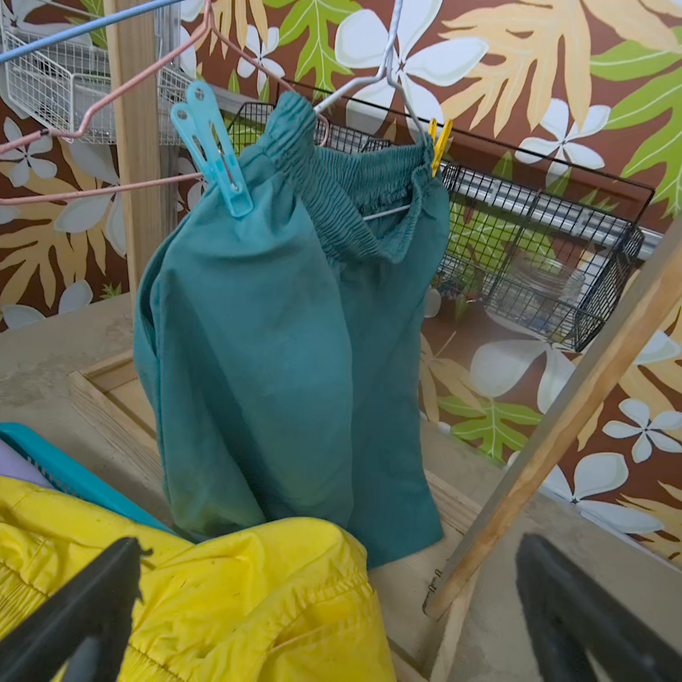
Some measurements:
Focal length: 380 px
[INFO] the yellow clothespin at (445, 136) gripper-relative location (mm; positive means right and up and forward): (+123, +87, +399)
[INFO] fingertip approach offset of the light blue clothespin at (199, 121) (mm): 132
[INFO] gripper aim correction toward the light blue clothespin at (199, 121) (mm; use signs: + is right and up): (-60, +93)
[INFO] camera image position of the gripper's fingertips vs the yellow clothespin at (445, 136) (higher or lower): lower
